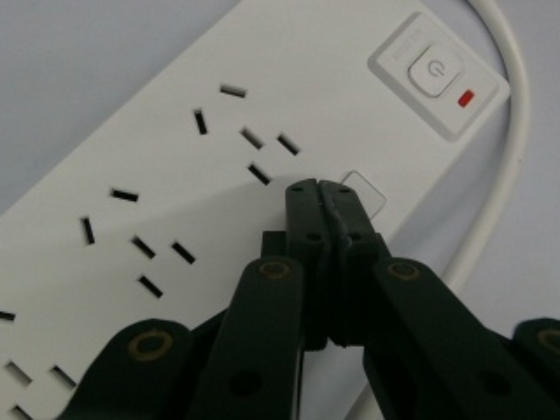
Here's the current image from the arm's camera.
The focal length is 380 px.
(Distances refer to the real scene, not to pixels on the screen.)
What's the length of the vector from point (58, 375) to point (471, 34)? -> It's about 18.9 cm.
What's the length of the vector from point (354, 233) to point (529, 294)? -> It's about 10.6 cm.
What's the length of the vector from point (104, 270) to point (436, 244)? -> It's about 11.3 cm.
